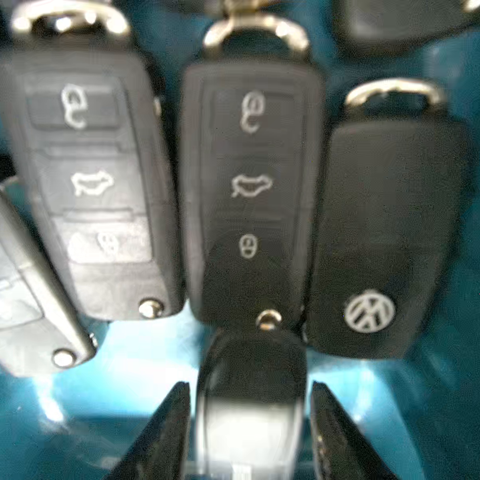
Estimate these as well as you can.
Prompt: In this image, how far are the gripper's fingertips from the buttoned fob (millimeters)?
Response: I estimate 71 mm.

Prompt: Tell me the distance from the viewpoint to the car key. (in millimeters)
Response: I'd say 77 mm.

